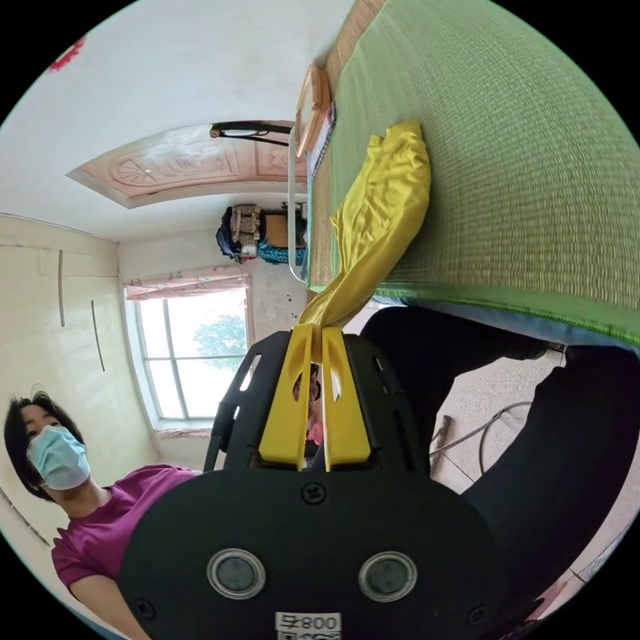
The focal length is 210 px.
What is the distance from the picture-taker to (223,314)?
2.945 metres

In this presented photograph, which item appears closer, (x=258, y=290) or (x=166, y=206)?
(x=166, y=206)

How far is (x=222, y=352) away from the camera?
10.063ft

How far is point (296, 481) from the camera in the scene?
0.045m

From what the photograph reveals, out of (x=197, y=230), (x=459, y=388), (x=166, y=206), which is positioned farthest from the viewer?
(x=197, y=230)

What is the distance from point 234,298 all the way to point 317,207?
246.7 cm

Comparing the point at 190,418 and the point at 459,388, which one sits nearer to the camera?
the point at 459,388

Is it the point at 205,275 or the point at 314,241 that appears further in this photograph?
the point at 205,275

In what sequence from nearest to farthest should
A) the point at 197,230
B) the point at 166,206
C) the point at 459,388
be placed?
the point at 459,388 < the point at 166,206 < the point at 197,230

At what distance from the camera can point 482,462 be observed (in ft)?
1.962

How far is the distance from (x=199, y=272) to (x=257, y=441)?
3105mm

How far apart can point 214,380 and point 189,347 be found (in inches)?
26.78

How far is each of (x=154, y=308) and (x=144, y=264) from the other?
2.346 ft

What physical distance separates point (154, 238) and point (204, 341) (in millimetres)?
1761

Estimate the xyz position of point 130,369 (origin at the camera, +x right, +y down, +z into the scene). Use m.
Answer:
(-3.209, 0.787, 2.599)

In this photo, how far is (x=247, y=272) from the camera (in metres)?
2.775

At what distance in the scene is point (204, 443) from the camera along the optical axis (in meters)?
2.840

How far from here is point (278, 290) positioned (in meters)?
2.997

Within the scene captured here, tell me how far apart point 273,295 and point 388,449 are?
9.993 feet

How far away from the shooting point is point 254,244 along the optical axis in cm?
214.9

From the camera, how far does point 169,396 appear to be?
298.6 cm

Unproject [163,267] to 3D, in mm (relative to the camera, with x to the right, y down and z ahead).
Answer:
(-2235, -781, 2476)

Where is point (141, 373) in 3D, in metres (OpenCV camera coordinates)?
(-3.113, 0.894, 2.776)
